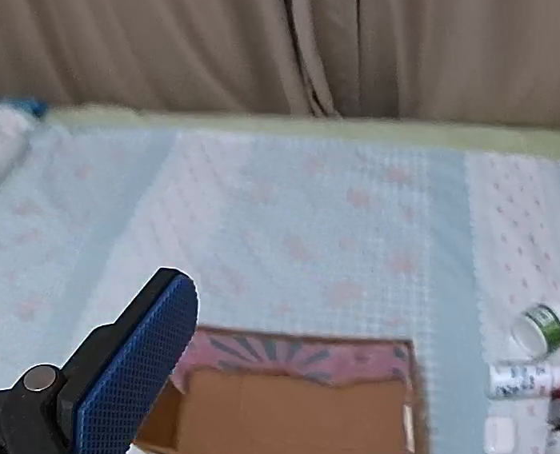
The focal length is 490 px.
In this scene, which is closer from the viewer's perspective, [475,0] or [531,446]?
[531,446]

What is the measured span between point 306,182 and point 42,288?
0.53 metres

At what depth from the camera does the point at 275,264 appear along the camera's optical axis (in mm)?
789

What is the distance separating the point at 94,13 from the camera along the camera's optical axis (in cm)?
100.8

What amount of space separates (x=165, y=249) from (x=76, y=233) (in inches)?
7.63

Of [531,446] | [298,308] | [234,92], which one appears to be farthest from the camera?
[234,92]

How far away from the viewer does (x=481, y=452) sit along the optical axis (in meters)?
0.53

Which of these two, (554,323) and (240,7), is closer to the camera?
(554,323)

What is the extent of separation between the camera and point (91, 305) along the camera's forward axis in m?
0.76

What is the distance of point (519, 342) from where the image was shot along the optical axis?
60.7 centimetres

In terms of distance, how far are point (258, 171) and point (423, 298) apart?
414 millimetres

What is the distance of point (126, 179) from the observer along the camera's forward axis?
3.200 feet

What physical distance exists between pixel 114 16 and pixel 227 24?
28.2 centimetres

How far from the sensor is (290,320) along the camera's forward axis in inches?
27.99

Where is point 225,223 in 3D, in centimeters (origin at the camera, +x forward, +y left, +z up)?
(86.2, 9.6, 0.5)

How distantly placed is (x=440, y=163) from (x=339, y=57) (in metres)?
0.30

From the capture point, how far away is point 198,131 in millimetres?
1077

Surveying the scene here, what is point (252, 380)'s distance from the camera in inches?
25.18

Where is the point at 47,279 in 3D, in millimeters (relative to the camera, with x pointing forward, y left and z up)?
(803, 414, -104)

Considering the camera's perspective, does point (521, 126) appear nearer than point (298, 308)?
No

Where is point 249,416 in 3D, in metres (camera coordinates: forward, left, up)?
(0.604, 0.050, -0.243)

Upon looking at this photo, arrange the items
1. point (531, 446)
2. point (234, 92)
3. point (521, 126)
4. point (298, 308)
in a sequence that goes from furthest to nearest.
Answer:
point (234, 92) > point (521, 126) > point (298, 308) > point (531, 446)

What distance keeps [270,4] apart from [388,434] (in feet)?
2.49
